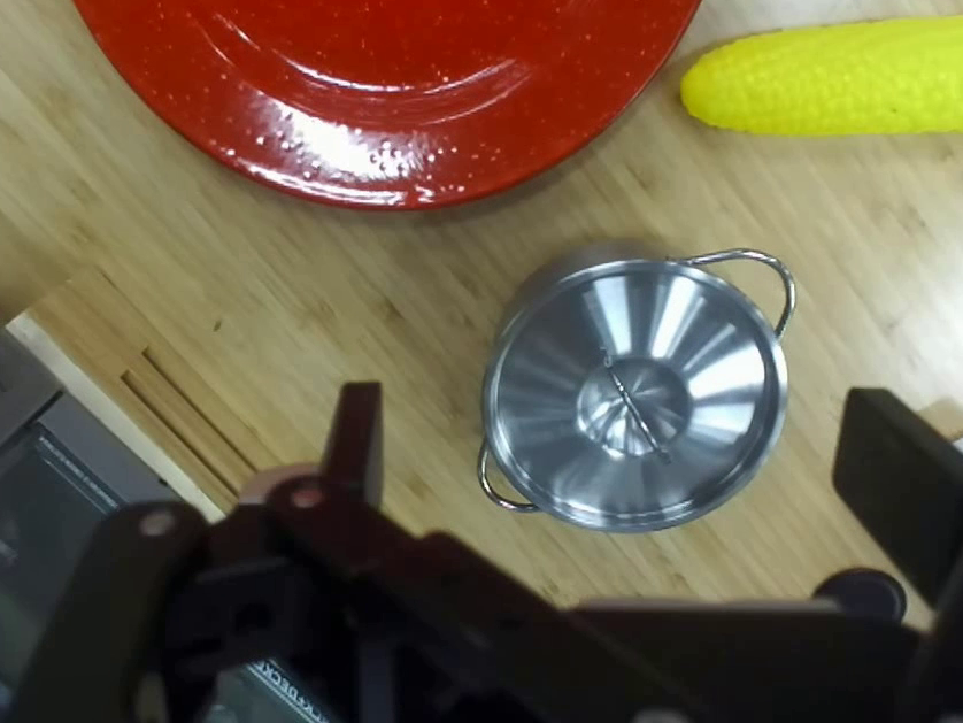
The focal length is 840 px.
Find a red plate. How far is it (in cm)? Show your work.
Pixel: (391, 28)
Endpoints: (103, 52), (671, 52)
Size in the image = 671 - 103 = 568 px
True size ~ 22.0 cm
Distance = focal length * true size / size in the image = 840 * 22.0 / 568 = 32.5 cm
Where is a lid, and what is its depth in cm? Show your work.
Pixel: (644, 402)
Endpoints: (484, 381), (787, 397)
Size in the image = sqrt((787 - 484)**2 + (397 - 381)**2) = 303 px
True size ~ 11.9 cm
Distance = focal length * true size / size in the image = 840 * 11.9 / 303 = 33.0 cm
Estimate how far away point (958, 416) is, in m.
0.397
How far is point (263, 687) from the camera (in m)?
0.338
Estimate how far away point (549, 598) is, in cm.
44.0
